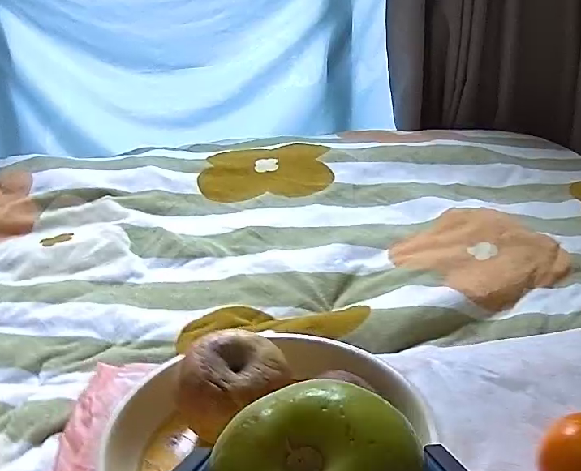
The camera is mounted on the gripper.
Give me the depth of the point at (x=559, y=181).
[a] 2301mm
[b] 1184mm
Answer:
b
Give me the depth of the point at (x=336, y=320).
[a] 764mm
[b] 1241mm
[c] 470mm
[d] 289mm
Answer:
a
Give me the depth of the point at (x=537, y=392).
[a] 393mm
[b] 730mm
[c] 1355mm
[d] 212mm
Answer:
a
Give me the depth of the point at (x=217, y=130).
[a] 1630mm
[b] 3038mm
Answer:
a
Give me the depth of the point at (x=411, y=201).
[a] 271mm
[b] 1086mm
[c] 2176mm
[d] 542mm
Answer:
b
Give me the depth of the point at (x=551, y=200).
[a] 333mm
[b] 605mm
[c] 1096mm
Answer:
c
